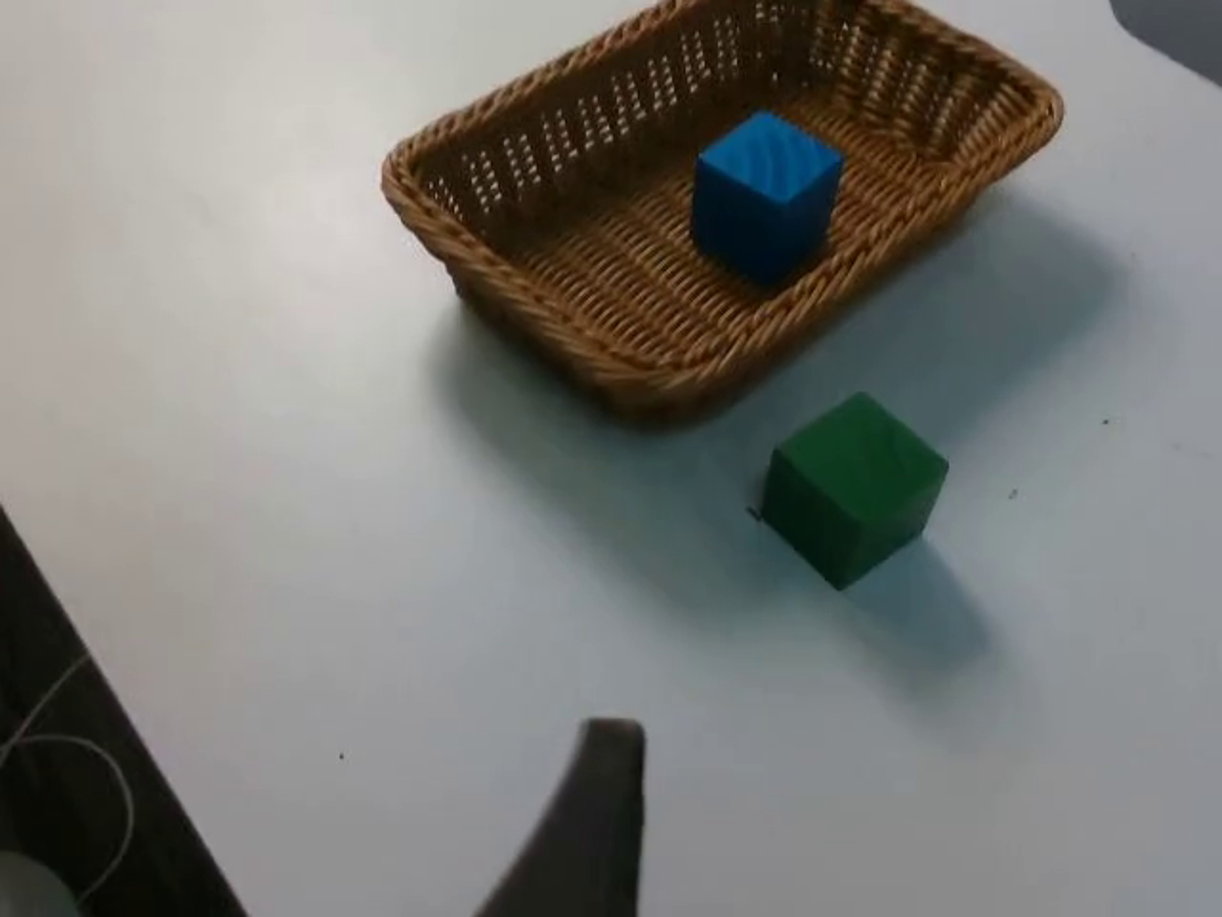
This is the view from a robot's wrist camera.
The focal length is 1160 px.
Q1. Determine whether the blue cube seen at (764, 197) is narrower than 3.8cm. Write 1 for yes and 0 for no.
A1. 0

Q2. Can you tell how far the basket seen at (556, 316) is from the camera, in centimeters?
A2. 46.8

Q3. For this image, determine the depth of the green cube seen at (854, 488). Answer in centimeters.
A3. 44.3

